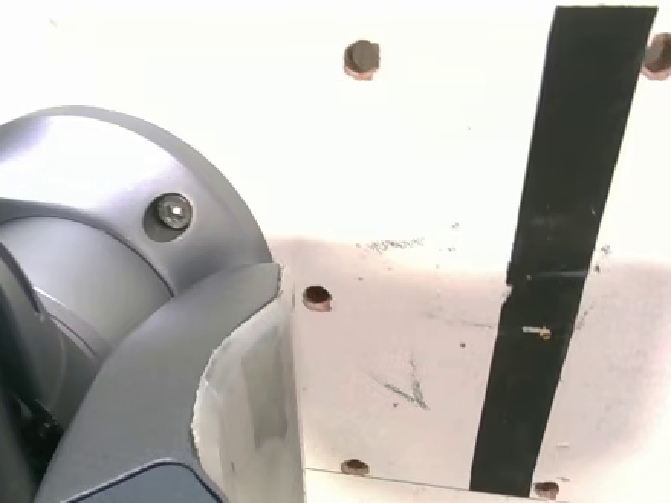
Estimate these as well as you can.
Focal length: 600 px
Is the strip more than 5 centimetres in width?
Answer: Nope
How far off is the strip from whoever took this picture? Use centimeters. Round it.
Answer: Roughly 13 centimetres
